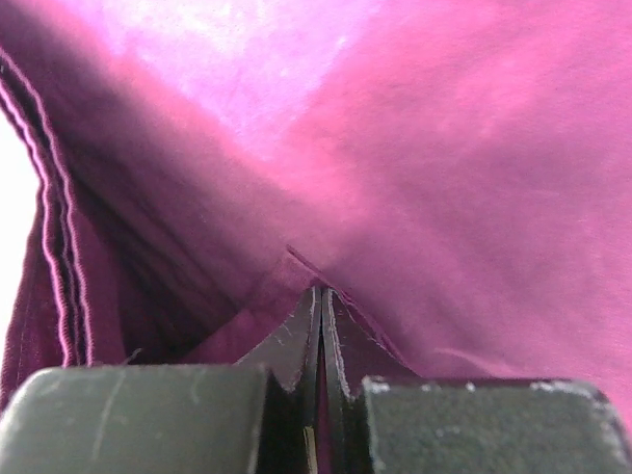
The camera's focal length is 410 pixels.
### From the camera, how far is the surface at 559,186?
~8.4 cm

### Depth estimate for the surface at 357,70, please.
~9.4 cm

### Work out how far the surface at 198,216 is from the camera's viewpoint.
~15.8 cm

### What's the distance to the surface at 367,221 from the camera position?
~11.7 cm

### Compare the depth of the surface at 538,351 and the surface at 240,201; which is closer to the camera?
The surface at 538,351

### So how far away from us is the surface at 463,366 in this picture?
~12.7 cm

